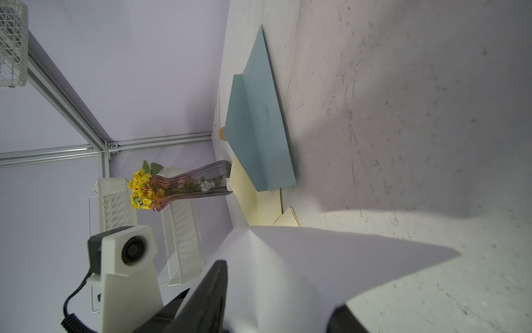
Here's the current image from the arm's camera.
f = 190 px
1. how far left or right do the fingers have to go to be in line with the paper near <259, 204>
I need it in cm.
left: 1.0
2. What's the distance to the paper near <259, 204> from the camera position (cm)? Just the number.
40.2
